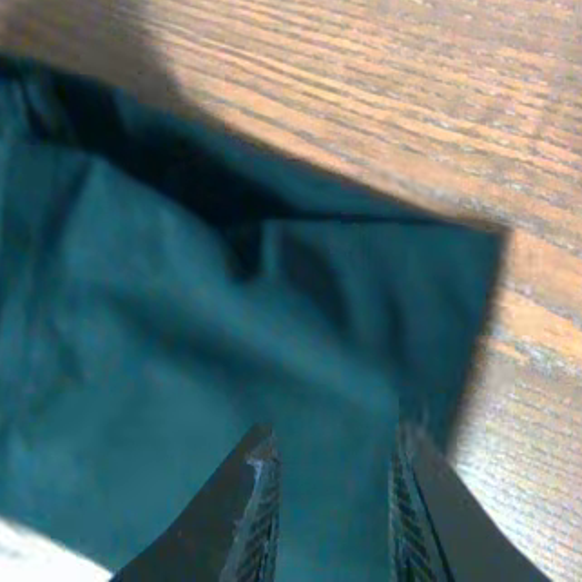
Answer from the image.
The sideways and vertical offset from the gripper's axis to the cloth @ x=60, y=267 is 141 mm left and 59 mm down.
